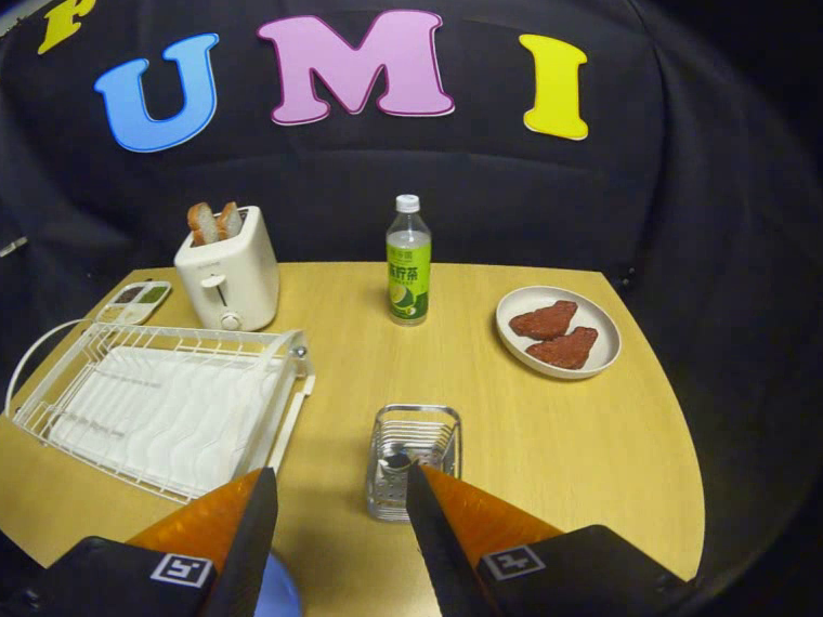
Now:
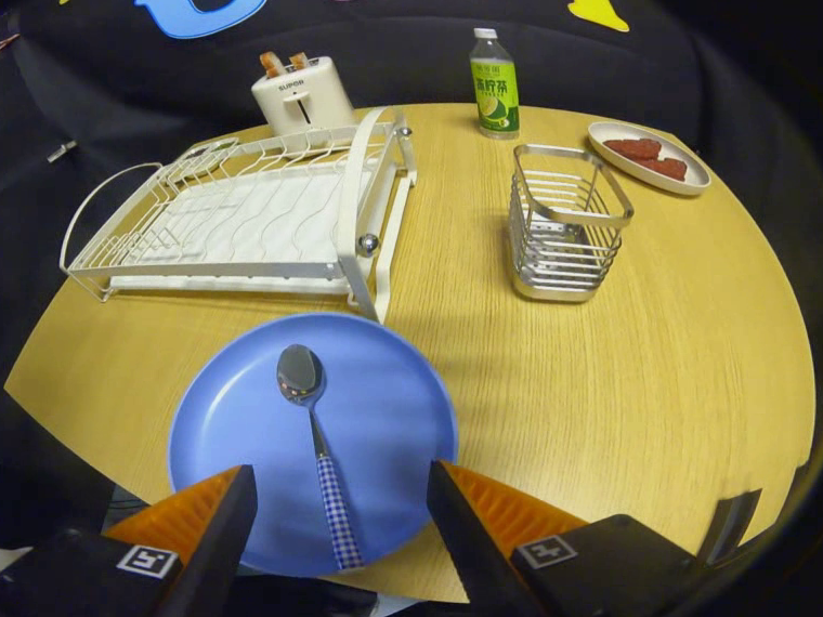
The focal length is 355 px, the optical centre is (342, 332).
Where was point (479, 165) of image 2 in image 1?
[379, 357]
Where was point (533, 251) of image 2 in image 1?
[375, 504]
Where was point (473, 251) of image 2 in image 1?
[343, 474]
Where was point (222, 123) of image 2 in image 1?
[160, 251]
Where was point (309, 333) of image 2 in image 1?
hidden
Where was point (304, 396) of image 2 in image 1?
hidden
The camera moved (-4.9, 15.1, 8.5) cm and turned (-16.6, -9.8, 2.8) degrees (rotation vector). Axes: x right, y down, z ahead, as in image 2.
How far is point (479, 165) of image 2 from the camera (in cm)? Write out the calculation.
Match in image 1: (379, 357)
Lens distortion: too large to triangulate
Estimated depth: about 38.9 cm
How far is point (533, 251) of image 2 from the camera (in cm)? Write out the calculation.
Match in image 1: (375, 504)
Lens distortion: too large to triangulate
Estimated depth: about 22.0 cm
